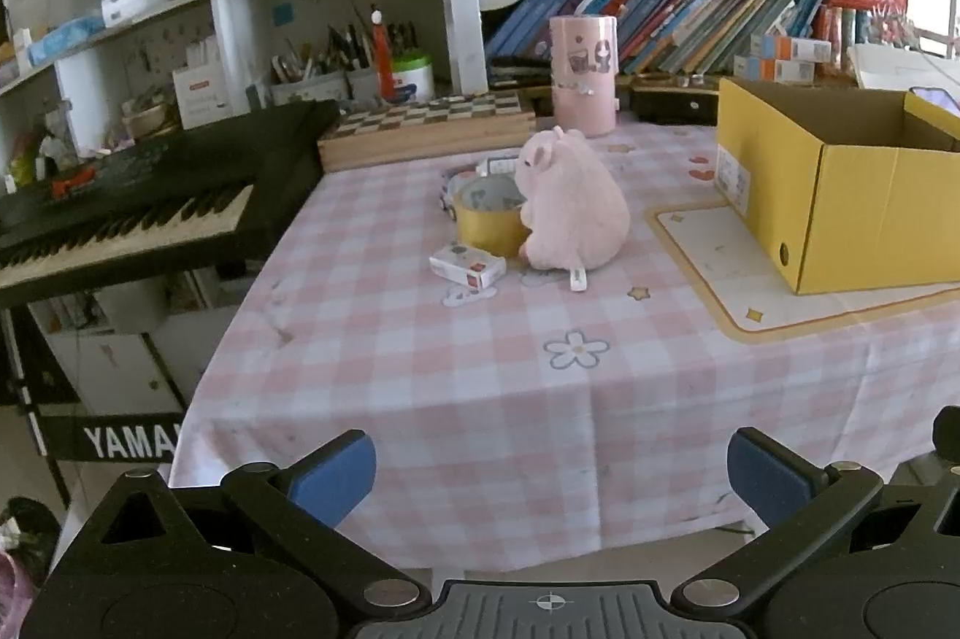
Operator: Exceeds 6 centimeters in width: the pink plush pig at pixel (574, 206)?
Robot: Yep.
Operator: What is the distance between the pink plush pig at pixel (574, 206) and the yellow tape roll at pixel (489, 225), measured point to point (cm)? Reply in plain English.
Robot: Taking depth into account, the pink plush pig at pixel (574, 206) and the yellow tape roll at pixel (489, 225) are 7.6 centimeters apart.
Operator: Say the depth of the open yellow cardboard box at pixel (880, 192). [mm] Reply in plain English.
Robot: The distance from the camera to the open yellow cardboard box at pixel (880, 192) is 327 millimeters.
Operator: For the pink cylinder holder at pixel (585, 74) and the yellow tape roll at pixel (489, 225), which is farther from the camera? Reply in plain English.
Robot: For the pink cylinder holder at pixel (585, 74) versus the yellow tape roll at pixel (489, 225), the deeper object is the pink cylinder holder.
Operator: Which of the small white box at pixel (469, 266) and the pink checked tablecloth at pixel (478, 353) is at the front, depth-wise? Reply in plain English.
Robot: Looking at the small white box at pixel (469, 266) and the pink checked tablecloth at pixel (478, 353), the camera sits closer to the pink checked tablecloth.
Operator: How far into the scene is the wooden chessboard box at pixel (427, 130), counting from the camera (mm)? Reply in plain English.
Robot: In camera coordinates, the wooden chessboard box at pixel (427, 130) has a depth of 651 millimeters.
